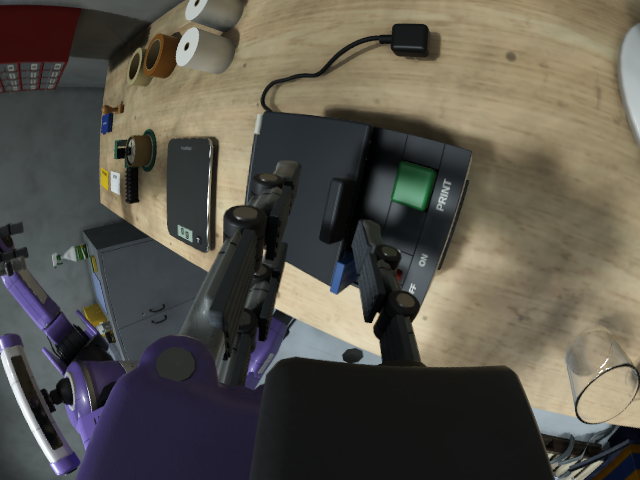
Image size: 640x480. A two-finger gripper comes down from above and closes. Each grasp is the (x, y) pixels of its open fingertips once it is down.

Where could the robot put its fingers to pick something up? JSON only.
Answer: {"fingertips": [[368, 33], [371, 66]]}

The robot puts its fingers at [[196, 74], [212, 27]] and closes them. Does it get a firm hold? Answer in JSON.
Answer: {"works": true}

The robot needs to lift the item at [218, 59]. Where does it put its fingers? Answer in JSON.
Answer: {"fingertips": [[192, 73], [210, 27]]}

